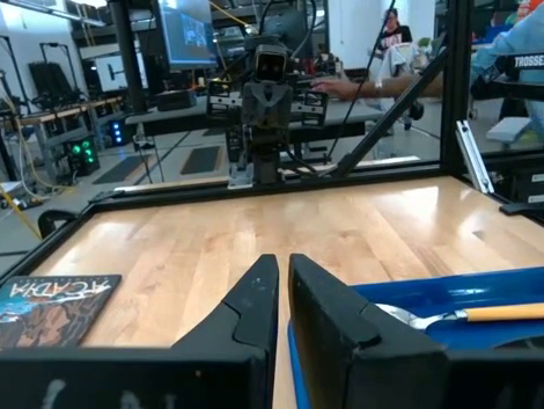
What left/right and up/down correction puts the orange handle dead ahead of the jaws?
Right: 10.2 in, down: 5.8 in.

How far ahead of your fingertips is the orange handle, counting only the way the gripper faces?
7.6 in.

